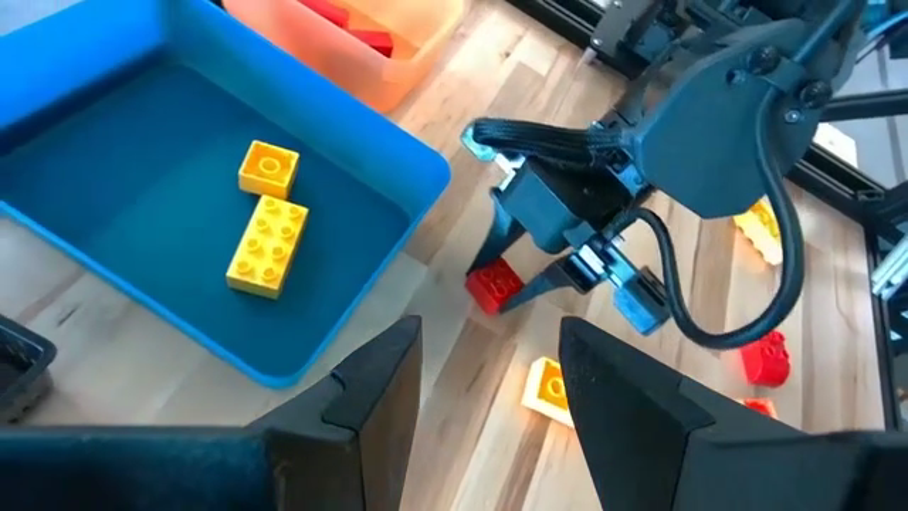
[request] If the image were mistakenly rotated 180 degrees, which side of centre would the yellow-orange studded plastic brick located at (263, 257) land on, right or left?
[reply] right
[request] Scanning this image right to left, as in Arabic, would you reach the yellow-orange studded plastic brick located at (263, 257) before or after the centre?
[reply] after
